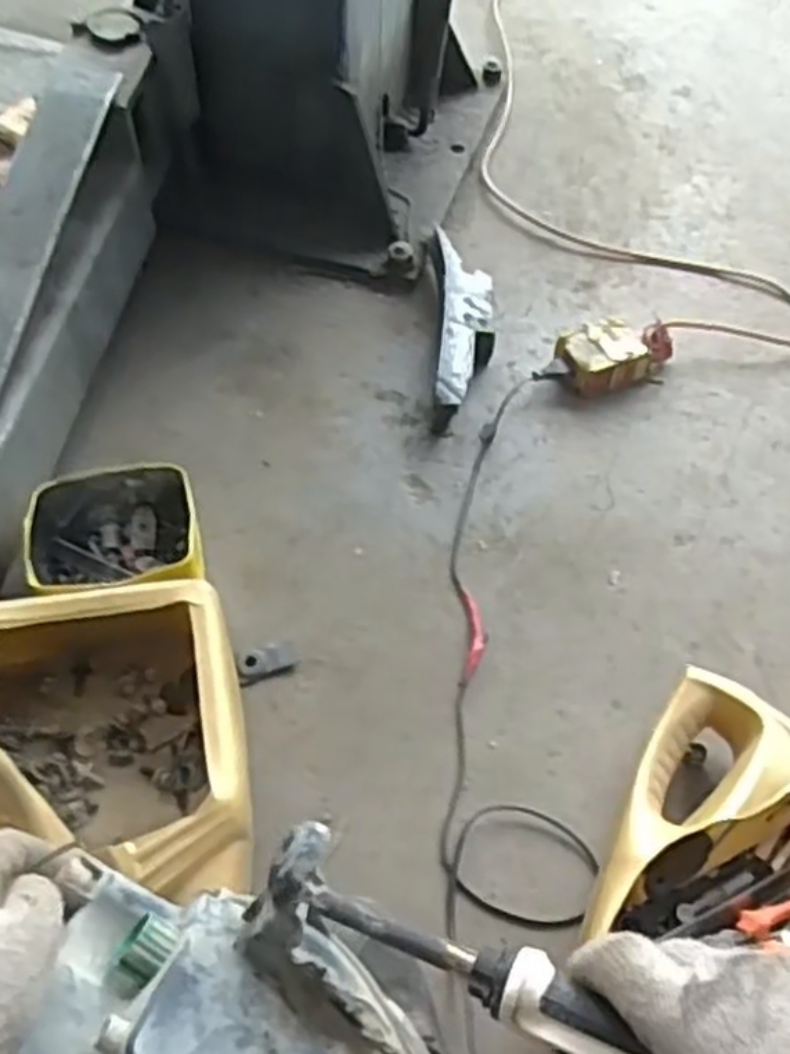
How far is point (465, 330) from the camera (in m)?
1.047
